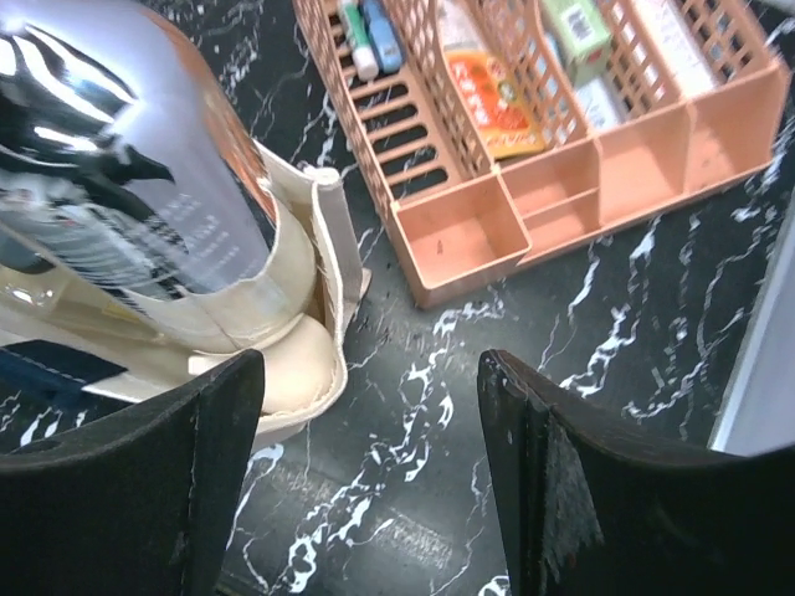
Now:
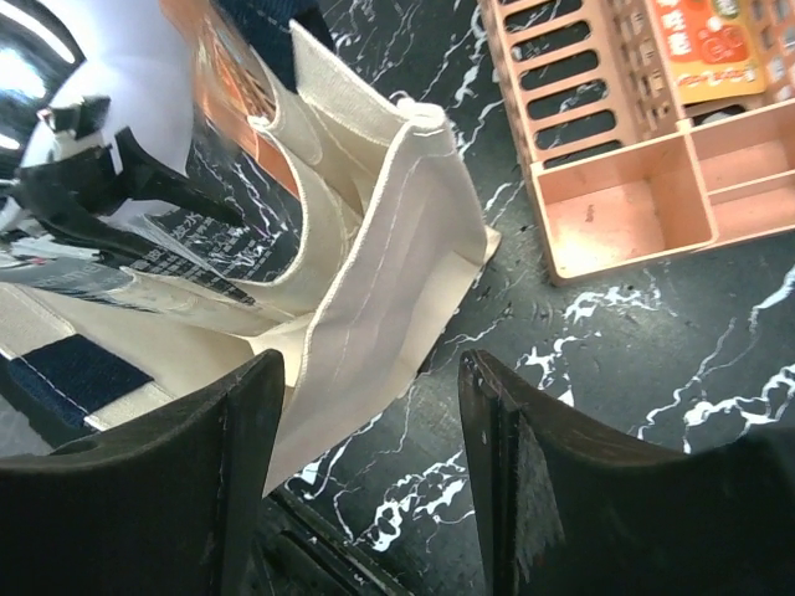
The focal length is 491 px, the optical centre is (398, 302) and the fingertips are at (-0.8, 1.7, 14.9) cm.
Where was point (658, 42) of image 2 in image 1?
[468, 114]
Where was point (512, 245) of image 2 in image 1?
[382, 279]
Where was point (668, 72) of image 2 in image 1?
[478, 133]
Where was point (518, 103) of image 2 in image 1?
[374, 160]
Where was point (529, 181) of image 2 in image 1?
[389, 224]
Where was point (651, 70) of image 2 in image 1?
[466, 133]
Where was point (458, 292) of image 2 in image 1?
[344, 325]
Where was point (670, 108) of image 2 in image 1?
[484, 159]
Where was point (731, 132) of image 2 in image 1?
[527, 174]
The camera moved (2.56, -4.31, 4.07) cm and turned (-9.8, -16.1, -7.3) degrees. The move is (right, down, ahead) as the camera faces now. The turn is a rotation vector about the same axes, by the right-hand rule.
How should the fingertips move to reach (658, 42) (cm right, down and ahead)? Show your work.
In image 1: (468, 114)
Lens distortion: small
Corrected for the turn = (468, 114) rotated by (9.8, 16.1, 7.3) degrees = (668, 7)
Parallax in y = 7 − 42 = -35 px
Pixels from centre = 7 − 302 = -295 px
Depth = (focal length × move down − pixels from centre × move ahead) / parallax = (491 × (-4.31) − (-295) × 4.07) / (-35) = (-2116.21 − (-1200.65)) / (-35) = -915.56 / (-35) = 26.2 cm
Right of the camera ≈ 14.1 cm
Down from the camera ≈ -14.0 cm
From the fingertips = (right, down, depth) − fingertips = (14.1, -14.0, 26.2) − (-0.8, 1.7, 14.9) = (14.9, -15.7, 11.3) cm
Would closing now pinch that exact spot? no
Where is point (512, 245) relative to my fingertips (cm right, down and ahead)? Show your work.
In image 1: (382, 279)
Lens distortion: small
Corrected for the turn = (382, 279) rotated by (9.8, 16.1, 7.3) degrees = (533, 198)
Parallax in y = 198 − 245 = -47 px
Pixels from centre = 198 − 302 = -104 px
Depth = (focal length × move down − pixels from centre × move ahead) / parallax = (491 × (-4.31) − (-104) × 4.07) / (-47) = (-2116.21 − (-423.28)) / (-47) = -1692.93 / (-47) = 36.0 cm
Right of the camera = (x − centre x) × depth / focal length = (512 − 398) × 36.0 / 491 = 8.4 cm
Down from the camera = (y − centre y) × depth / focal length = (245 − 302) × 36.0 / 491 = -4.2 cm
From the fingertips = (right, down, depth) − fingertips = (8.4, -4.2, 36.0) − (-0.8, 1.7, 14.9) = (9.2, -5.9, 21.1) cm
Would closing now pinch that exact spot? no
